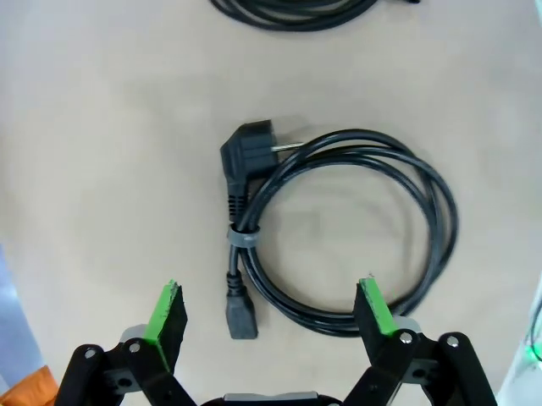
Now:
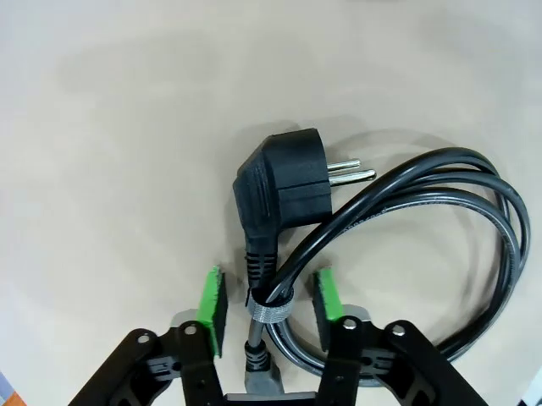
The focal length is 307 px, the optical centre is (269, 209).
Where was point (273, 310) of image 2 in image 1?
[244, 236]
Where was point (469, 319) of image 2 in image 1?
[413, 282]
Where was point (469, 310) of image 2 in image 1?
[412, 273]
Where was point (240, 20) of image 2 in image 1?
[236, 56]
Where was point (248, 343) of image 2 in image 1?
[229, 273]
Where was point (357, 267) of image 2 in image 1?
[309, 220]
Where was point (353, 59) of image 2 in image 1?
[303, 79]
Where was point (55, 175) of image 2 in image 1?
[114, 147]
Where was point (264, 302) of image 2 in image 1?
[237, 229]
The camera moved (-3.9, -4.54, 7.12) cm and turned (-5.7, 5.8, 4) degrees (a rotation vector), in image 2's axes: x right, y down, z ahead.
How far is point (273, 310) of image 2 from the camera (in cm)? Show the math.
Same point in image 1: (244, 236)
Lens distortion: small
Corrected for the turn = (244, 236) rotated by (5.7, -5.8, -4) degrees = (213, 208)
Disparity in y = 208 − 310 = -102 px
Pixels from centre = 208 − 209 = -1 px
Depth = (focal length × move down − pixels from centre × move ahead) ÷ disparity = (307 × (-4.54) − (-1) × 7.12) ÷ (-102) = (-1393.78 − (-7.12)) ÷ (-102) = -1386.66 ÷ (-102) = 13.6 cm
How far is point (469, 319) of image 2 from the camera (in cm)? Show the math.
Same point in image 1: (413, 282)
Lens distortion: too large to triangulate
Depth ≈ 16.5 cm
